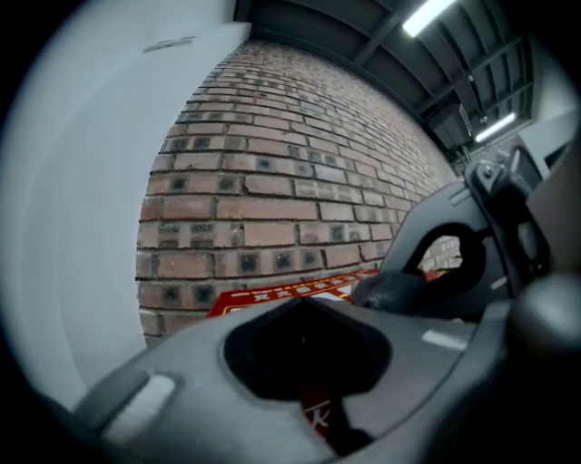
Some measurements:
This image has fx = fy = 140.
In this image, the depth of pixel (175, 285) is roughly 20.2 cm.
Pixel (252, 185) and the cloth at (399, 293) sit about 31.6 cm from each other.
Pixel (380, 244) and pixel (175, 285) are 55.0 cm apart.
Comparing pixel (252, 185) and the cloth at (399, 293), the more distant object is pixel (252, 185).
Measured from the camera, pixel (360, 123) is 56.1 cm away.
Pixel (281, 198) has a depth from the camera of 31.6 cm.
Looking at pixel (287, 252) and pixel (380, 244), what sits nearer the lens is pixel (287, 252).
